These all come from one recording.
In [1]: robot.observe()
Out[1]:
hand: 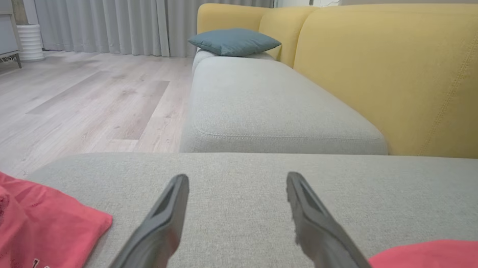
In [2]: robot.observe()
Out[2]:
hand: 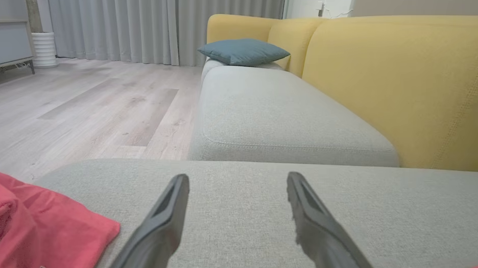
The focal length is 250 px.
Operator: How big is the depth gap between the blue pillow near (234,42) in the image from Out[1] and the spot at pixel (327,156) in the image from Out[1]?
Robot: 46.6 inches
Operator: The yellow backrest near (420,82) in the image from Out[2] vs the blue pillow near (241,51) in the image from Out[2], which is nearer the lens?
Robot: the yellow backrest
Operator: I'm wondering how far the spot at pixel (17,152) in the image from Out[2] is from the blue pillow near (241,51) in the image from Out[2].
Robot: 52.1 inches
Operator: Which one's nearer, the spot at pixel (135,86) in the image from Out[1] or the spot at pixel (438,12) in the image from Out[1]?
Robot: the spot at pixel (438,12) in the image from Out[1]
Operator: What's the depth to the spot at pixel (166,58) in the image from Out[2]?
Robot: 143.2 inches
